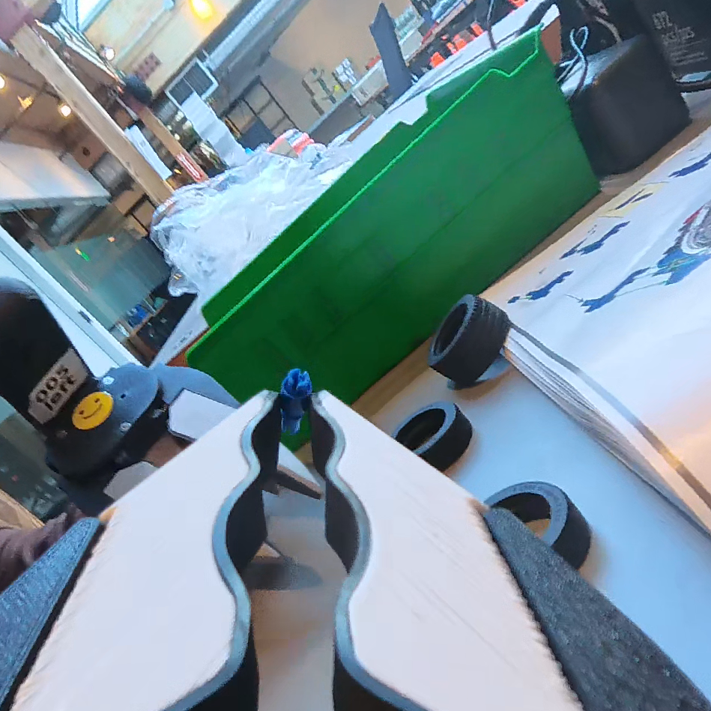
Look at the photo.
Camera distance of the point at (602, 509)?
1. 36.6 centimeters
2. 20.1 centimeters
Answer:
2
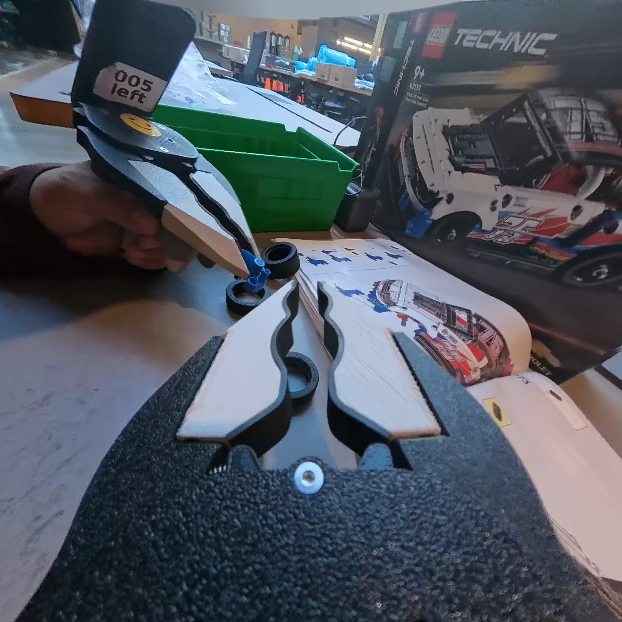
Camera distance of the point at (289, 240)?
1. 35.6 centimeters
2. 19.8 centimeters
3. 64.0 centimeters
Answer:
1
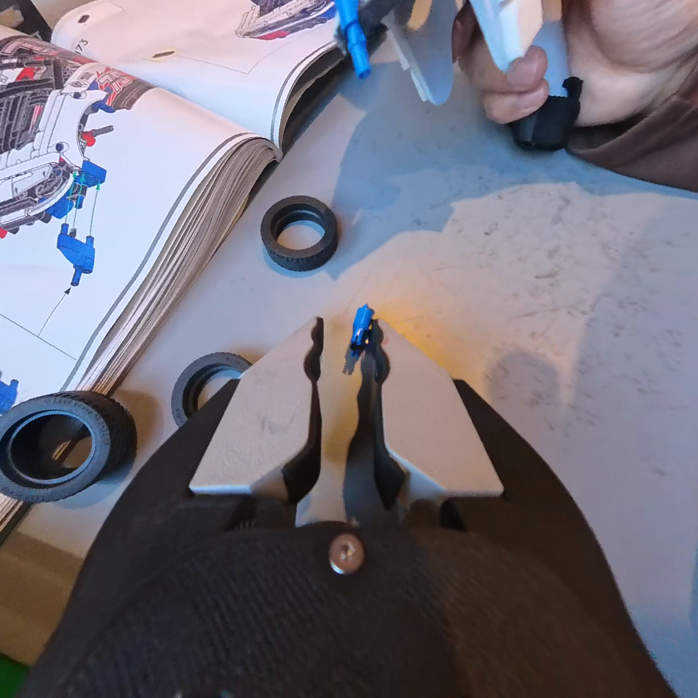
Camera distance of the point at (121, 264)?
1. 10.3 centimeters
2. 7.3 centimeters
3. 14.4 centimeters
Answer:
3
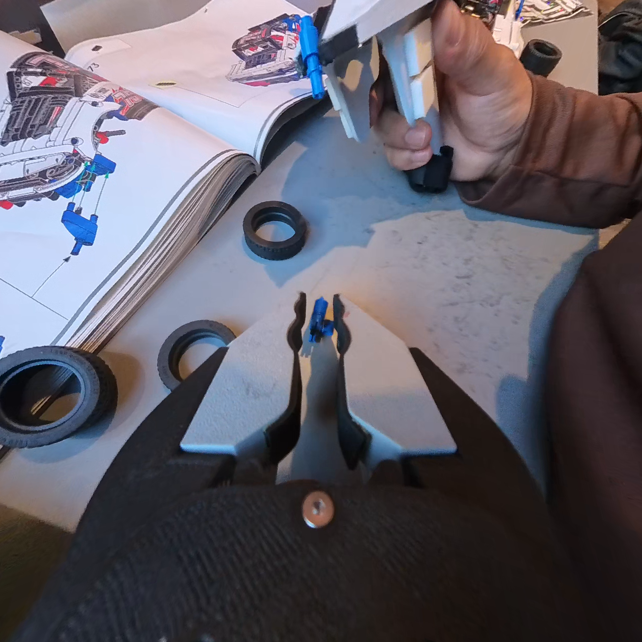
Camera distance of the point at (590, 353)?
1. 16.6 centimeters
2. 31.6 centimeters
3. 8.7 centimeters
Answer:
1
